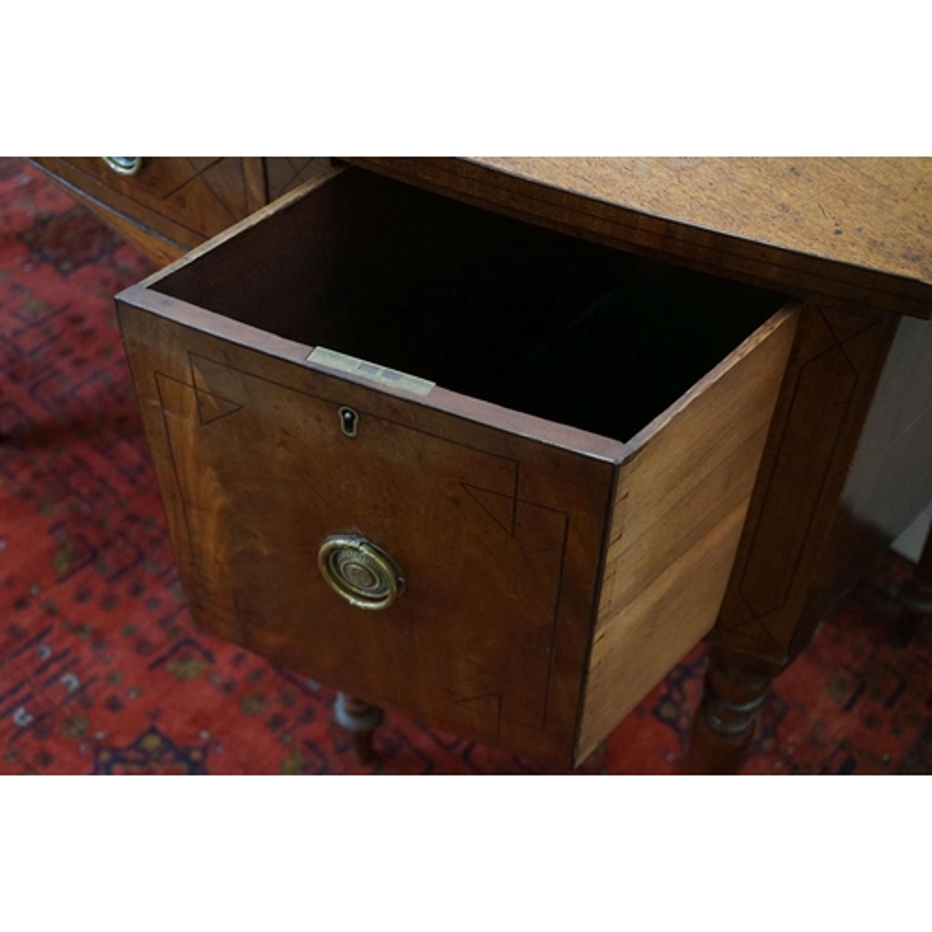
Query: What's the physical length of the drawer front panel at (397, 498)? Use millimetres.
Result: 330 millimetres
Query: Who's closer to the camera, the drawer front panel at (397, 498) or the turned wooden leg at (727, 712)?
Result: the drawer front panel
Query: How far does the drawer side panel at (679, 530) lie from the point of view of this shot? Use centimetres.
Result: 116.9 centimetres
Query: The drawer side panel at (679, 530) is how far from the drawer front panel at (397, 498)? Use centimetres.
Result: 17.3 centimetres
